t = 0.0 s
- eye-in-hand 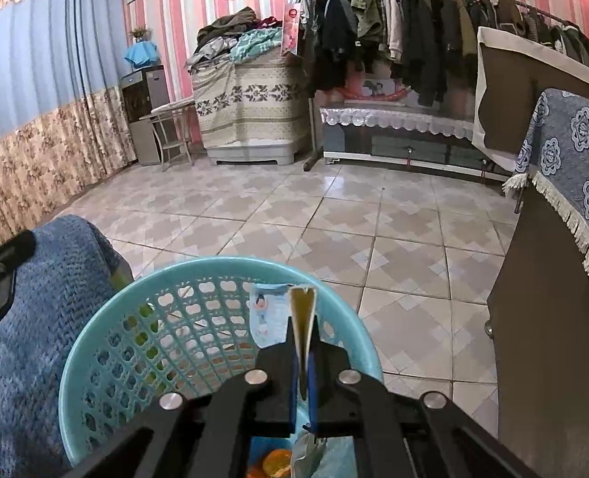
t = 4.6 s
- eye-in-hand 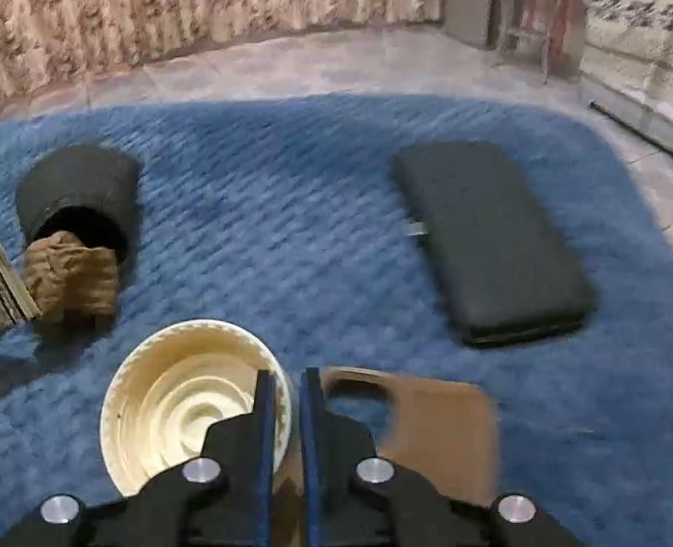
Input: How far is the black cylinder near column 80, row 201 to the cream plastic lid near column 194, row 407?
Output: approximately 12.7 centimeters
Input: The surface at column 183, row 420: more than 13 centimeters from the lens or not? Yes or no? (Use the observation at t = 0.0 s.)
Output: no
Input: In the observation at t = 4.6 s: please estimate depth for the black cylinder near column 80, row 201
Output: approximately 19.8 centimeters
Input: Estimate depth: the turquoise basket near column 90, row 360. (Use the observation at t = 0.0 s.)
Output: approximately 17.7 centimeters
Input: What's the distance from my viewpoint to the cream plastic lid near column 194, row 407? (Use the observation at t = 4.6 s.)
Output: approximately 13.7 centimeters
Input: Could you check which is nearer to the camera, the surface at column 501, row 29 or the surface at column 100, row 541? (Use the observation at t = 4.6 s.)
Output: the surface at column 100, row 541
